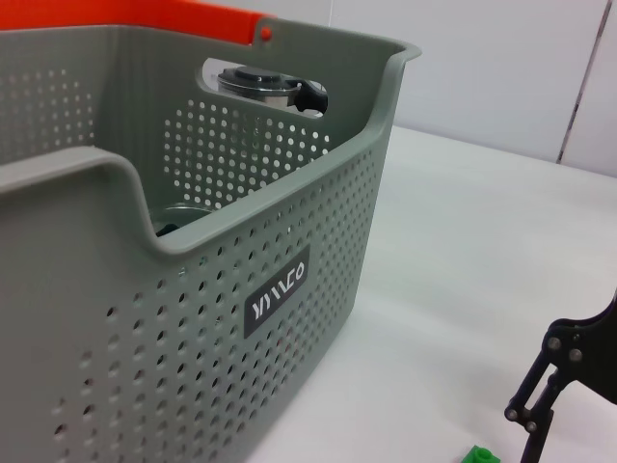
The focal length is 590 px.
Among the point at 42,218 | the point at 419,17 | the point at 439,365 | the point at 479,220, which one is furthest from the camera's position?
the point at 419,17

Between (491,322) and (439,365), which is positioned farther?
(491,322)

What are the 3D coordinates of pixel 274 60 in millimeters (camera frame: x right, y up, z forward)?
(-20, 128, 428)

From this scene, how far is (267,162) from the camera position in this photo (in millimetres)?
460

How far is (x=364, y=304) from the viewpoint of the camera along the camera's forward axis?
17.66 inches

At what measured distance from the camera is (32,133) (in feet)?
1.378

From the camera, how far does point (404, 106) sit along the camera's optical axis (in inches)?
36.11

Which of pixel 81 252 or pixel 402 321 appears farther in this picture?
pixel 402 321

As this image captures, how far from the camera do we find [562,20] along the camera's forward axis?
2.549ft

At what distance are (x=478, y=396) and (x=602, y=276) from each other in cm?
23.6

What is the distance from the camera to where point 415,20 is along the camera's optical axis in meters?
0.866

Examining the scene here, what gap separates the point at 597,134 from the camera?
0.806 meters

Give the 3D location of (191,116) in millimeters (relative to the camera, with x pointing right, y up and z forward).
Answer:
(-89, 96, 474)

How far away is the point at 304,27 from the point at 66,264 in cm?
30.6

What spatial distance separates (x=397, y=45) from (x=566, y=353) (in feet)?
0.679

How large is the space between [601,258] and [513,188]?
0.564 ft

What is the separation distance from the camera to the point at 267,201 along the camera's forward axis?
218 millimetres

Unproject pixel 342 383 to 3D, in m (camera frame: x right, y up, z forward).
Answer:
(0.025, -0.092, 0.366)

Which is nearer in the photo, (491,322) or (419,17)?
(491,322)

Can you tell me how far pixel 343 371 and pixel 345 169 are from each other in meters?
0.143

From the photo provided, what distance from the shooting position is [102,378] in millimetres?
179

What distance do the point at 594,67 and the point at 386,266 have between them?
1.588ft

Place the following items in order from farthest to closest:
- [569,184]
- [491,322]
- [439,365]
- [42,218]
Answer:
[569,184] → [491,322] → [439,365] → [42,218]
